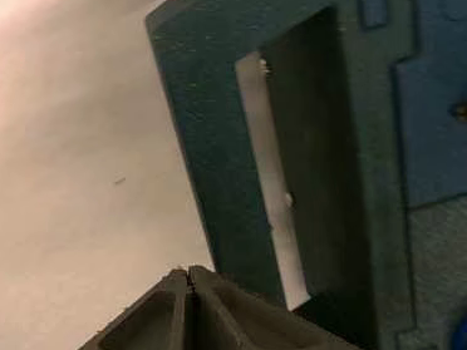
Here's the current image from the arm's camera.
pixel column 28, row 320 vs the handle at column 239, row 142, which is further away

pixel column 28, row 320

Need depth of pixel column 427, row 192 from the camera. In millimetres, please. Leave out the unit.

141

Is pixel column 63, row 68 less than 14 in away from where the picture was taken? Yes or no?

yes

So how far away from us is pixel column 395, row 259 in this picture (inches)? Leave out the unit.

5.9

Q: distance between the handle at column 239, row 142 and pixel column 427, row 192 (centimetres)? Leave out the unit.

4.8

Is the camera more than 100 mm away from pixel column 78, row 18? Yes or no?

yes

